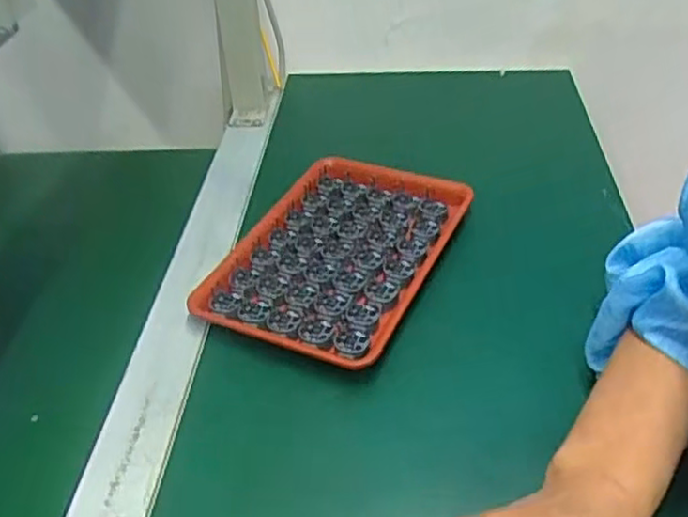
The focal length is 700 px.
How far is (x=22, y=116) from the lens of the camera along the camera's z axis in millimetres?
1002

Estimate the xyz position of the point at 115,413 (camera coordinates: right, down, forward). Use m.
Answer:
(-0.158, 0.107, 0.480)

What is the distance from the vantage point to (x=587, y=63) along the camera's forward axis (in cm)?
85.2

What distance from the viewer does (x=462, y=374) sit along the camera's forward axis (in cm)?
49.0

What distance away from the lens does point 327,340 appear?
503 millimetres

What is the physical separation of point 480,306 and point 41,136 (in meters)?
0.781

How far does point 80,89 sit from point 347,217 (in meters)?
0.535

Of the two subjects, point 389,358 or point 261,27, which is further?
point 261,27

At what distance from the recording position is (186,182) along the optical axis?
0.858m

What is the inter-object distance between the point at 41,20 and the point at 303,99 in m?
0.344

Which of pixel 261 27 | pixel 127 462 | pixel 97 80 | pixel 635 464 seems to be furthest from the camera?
pixel 97 80

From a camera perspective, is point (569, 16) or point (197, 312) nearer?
point (197, 312)

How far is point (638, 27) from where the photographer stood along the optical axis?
856mm

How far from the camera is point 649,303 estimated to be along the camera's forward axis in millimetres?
403

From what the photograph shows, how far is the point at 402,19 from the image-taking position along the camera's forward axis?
862 mm

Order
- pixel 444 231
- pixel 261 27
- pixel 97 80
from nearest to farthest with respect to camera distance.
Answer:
pixel 444 231 < pixel 261 27 < pixel 97 80

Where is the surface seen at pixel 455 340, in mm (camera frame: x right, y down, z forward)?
(80, 59, 502)

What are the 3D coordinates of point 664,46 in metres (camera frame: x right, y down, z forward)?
(0.397, -0.263, 0.870)

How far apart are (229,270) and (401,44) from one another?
50.2 centimetres

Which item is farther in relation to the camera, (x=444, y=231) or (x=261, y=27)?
(x=261, y=27)

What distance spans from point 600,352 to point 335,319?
0.606 feet

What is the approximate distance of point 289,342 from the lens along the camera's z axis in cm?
49.4

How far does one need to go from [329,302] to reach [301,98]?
1.302 ft
